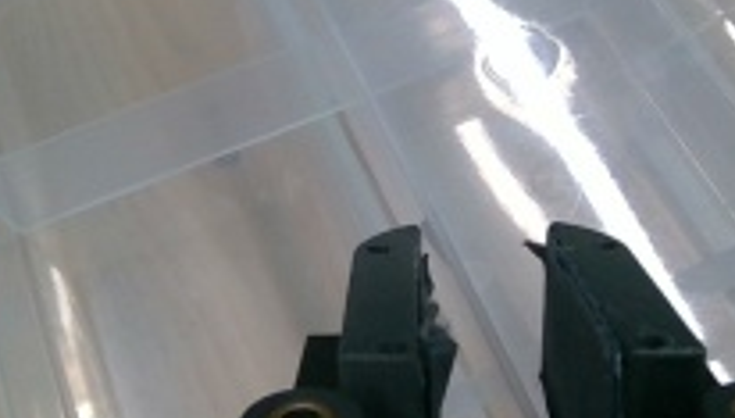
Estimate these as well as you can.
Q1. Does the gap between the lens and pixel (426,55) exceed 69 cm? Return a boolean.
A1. False

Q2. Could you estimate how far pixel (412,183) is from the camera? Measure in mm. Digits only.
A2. 326

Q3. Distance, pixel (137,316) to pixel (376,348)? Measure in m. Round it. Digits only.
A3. 0.25

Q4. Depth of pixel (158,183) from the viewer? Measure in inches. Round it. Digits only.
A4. 13

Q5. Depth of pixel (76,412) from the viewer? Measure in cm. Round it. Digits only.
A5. 29

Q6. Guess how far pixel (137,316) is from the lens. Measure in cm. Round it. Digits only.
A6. 31

